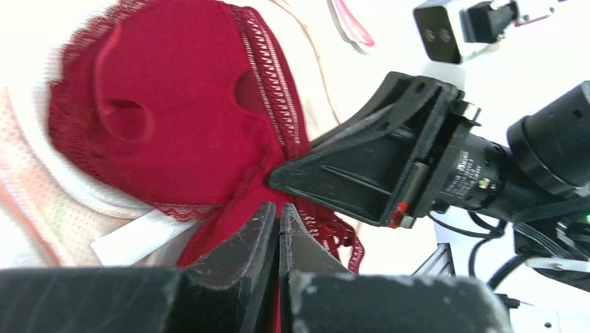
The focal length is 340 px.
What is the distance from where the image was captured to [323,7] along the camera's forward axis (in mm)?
472

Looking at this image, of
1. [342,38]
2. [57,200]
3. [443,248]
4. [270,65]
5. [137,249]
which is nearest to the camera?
[57,200]

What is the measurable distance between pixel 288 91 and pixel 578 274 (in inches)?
9.82

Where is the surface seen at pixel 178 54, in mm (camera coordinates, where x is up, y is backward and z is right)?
(69, -211, -72)

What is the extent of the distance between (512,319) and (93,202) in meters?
0.464

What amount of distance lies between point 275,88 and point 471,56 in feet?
0.424

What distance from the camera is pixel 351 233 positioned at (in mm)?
272

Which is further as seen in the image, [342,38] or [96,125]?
[342,38]

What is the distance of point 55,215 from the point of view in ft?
0.554

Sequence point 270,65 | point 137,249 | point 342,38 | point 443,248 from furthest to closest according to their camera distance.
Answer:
point 443,248 > point 342,38 > point 270,65 > point 137,249

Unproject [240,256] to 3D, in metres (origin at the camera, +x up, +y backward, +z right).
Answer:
(-0.023, -0.086, -0.014)

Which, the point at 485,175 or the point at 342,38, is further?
the point at 342,38

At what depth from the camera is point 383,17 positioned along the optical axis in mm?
520

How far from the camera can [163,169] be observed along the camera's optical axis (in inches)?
7.91

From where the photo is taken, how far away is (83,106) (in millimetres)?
177

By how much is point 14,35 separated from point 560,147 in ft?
1.054

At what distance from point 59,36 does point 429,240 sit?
0.658 meters

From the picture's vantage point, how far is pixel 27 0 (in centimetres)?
18.8

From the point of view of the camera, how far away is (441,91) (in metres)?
0.207

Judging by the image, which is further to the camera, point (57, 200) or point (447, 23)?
point (447, 23)

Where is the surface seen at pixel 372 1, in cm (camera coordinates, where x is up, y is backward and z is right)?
(24.3, -50.3, 11.3)

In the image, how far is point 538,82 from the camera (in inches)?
24.49

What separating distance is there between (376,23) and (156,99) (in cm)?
39.9
